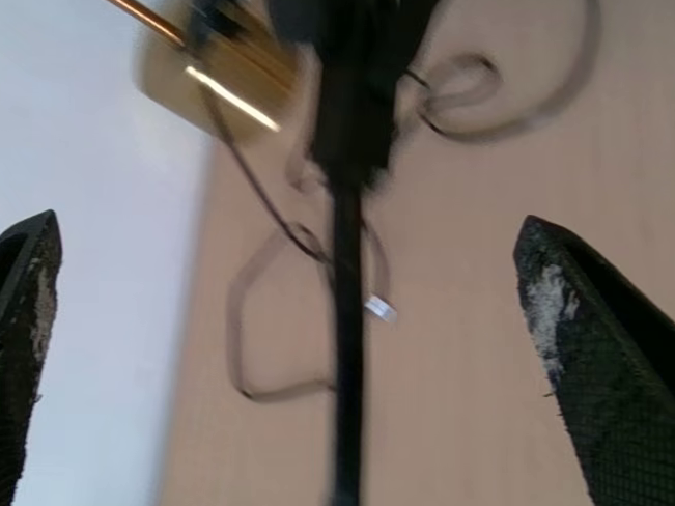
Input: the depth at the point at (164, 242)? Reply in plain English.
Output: Seen from the camera, the point at (164, 242) lies at a depth of 610 mm.
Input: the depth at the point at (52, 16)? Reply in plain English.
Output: Seen from the camera, the point at (52, 16) lies at a depth of 560 mm.
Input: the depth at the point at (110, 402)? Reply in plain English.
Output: Seen from the camera, the point at (110, 402) lies at a depth of 535 mm.
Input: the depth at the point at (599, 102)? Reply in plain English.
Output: Seen from the camera, the point at (599, 102) lies at a depth of 447 mm.
